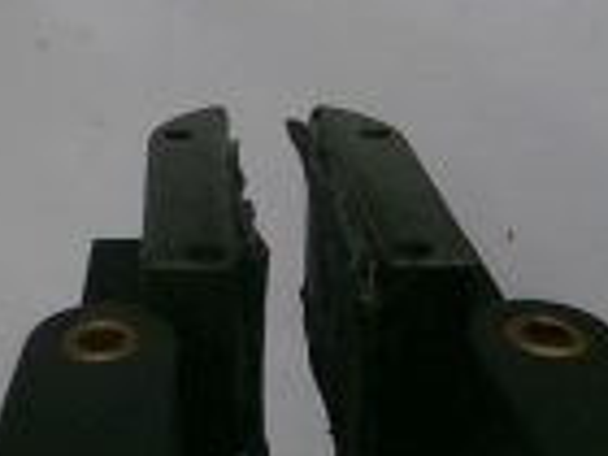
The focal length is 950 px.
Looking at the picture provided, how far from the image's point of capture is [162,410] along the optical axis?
0.207 feet

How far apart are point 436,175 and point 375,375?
0.112 meters

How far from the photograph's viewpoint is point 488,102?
193 millimetres

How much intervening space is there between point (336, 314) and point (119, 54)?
4.74 inches

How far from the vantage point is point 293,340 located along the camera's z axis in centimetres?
17.3

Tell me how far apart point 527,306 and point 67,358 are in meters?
0.036

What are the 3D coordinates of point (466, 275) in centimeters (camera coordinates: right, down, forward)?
(1.2, 0.4, 7.7)

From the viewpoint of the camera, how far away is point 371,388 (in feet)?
0.256

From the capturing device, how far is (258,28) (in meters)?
0.195

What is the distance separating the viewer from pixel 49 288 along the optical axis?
173 millimetres

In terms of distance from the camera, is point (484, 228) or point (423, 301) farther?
point (484, 228)

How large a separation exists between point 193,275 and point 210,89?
0.389ft

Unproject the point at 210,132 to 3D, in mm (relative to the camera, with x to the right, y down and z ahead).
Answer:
(-10, -10, 99)

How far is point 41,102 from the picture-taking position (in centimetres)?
18.5

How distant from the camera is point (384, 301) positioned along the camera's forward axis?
0.076 metres

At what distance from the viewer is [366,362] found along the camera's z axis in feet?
0.256

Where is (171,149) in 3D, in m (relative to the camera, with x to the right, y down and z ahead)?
(-0.013, -0.008, 0.094)

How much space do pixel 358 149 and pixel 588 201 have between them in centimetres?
10.5

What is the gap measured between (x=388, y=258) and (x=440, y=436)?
1.5 cm

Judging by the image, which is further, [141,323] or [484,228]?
[484,228]
